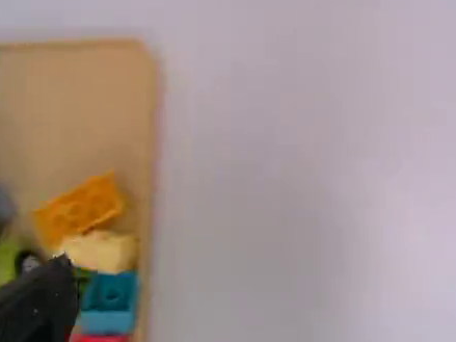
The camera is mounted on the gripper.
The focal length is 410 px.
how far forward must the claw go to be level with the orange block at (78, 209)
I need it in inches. Around 6.7 inches forward.
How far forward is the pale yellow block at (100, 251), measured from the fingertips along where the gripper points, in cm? Roughly 14.4 centimeters.
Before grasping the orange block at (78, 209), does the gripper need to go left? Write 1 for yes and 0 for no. 1
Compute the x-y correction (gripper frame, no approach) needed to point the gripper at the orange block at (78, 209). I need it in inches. Aligning the claw with the orange block at (78, 209) in the tool frame takes 5.6 inches to the left and 4.3 inches down.
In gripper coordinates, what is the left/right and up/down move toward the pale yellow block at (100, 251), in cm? It's 12.0 centimeters to the left and 12.5 centimeters down in the gripper's frame.
